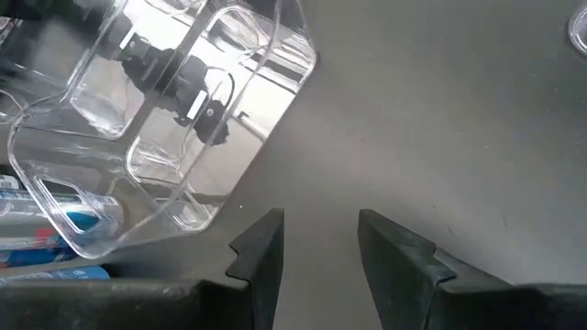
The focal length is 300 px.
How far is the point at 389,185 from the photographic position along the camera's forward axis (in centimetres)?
24.8

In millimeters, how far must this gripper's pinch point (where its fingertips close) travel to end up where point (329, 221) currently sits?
155

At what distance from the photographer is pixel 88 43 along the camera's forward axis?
0.43m

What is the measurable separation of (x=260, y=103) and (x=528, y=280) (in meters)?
0.26

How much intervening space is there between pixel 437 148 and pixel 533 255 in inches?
3.86

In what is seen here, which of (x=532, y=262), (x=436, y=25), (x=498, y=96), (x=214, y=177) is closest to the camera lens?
(x=532, y=262)

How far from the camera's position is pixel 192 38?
0.36 meters

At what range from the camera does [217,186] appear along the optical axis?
12.06 inches

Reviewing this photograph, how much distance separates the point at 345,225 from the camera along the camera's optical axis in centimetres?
25.5

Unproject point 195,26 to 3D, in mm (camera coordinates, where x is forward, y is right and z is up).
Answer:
(358, -118, 171)

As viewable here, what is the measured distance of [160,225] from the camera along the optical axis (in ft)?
1.06

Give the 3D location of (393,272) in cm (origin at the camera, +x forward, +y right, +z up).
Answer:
(7.6, 2.6, -2.7)

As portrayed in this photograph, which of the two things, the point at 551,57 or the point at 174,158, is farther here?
the point at 174,158

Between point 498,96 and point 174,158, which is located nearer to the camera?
point 498,96

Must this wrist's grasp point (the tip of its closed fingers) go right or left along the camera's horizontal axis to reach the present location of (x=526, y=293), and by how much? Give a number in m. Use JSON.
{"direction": "right", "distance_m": 0.020}

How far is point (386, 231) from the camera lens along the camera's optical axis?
8.5cm

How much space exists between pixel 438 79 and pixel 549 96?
7.8cm

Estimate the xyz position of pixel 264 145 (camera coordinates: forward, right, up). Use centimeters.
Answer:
(29.6, -2.9, 2.1)

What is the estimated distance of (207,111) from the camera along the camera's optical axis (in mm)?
329

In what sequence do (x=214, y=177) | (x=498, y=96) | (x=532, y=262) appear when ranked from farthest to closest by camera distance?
(x=214, y=177) → (x=498, y=96) → (x=532, y=262)

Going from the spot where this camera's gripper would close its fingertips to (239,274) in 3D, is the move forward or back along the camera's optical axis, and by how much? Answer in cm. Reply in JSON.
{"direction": "back", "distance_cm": 4.9}

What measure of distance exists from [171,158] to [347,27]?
23.3 centimetres

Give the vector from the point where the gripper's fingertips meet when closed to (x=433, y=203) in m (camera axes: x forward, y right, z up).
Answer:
(0.124, 0.100, -0.011)

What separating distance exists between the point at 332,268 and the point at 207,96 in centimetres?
22.4

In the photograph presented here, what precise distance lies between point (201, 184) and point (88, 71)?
27.0 cm

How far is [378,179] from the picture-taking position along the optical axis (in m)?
0.25

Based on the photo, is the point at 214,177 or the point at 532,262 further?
the point at 214,177
